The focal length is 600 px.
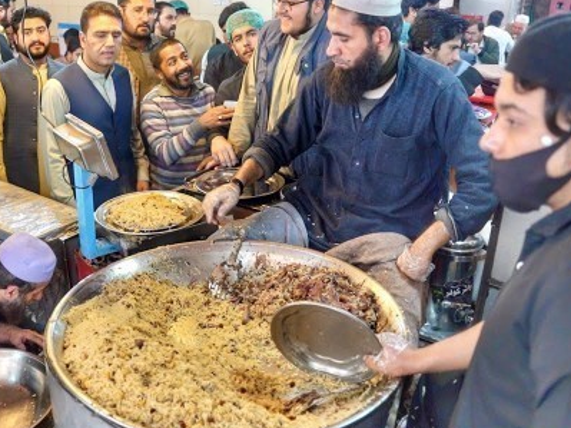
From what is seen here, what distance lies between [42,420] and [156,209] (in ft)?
2.98

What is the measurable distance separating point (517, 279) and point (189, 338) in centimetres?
91

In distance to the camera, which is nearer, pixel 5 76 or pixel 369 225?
pixel 369 225

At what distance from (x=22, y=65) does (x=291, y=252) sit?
247 centimetres

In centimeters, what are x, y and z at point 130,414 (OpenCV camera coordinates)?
(-35, 45, 132)

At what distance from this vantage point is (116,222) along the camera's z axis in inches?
90.6

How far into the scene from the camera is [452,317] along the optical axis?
3.05m

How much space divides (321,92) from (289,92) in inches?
30.3

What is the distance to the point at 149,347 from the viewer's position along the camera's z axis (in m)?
1.58

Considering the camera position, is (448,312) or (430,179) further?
(448,312)

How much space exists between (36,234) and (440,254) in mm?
1856

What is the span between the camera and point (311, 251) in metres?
2.03

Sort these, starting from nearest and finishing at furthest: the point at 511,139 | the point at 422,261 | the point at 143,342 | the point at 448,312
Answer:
1. the point at 511,139
2. the point at 143,342
3. the point at 422,261
4. the point at 448,312

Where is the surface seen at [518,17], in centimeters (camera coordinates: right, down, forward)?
(314, -265, 856)

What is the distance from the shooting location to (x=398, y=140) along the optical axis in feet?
7.19

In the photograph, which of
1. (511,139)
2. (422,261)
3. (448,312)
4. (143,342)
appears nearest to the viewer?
(511,139)

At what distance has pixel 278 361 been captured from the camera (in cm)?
164

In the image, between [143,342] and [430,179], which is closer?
[143,342]

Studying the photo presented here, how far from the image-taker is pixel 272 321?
5.49 feet

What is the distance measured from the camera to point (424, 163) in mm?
2248

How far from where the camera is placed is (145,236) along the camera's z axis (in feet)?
7.16

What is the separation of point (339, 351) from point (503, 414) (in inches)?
22.3

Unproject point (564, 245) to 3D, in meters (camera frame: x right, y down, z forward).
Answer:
(0.46, 0.05, 1.05)
